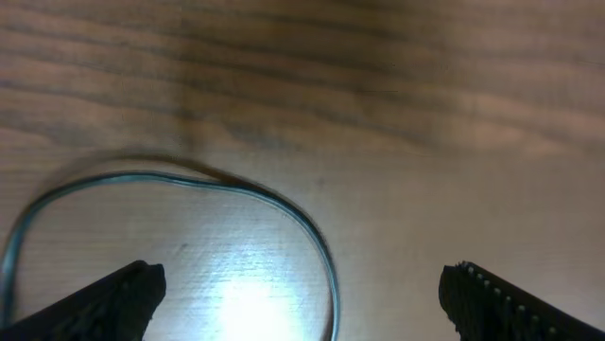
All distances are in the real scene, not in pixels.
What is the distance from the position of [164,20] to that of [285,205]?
0.105m

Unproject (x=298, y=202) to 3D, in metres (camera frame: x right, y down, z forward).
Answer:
(-0.004, 0.016, 0.163)

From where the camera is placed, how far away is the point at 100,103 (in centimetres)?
14.2

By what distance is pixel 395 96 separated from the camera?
16.1 centimetres

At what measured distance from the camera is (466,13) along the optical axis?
159 millimetres

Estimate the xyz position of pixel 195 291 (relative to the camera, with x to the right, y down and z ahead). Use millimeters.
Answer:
(-58, 64, 162)

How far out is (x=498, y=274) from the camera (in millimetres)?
188

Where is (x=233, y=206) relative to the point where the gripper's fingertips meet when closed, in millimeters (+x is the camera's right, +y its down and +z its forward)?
(-36, -15, 63)

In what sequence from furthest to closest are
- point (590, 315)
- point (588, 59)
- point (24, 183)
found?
1. point (590, 315)
2. point (588, 59)
3. point (24, 183)

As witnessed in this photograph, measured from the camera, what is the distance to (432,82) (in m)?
0.163

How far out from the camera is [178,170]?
0.497 ft

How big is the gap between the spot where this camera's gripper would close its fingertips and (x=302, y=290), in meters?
0.083

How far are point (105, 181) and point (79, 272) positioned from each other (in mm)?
49

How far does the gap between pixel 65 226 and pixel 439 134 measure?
197mm

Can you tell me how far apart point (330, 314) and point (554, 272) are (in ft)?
0.482

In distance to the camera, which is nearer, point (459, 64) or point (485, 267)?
point (459, 64)

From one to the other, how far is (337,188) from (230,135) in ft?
0.202

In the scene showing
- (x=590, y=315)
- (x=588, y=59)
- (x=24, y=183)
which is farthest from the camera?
(x=590, y=315)

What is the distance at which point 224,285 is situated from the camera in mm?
164

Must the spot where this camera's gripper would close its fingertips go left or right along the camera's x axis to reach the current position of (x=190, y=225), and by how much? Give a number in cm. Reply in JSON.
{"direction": "left", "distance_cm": 5.8}

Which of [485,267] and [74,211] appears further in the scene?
[485,267]

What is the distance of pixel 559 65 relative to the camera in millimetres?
171

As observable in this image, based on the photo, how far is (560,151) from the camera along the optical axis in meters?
0.180

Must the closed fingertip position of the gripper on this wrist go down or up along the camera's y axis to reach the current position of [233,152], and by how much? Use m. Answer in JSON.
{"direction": "up", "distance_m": 0.043}

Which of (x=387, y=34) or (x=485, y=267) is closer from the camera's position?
(x=387, y=34)

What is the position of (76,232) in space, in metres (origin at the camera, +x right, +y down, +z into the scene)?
(-0.113, 0.030, 0.149)

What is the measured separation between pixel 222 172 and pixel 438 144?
0.117 meters
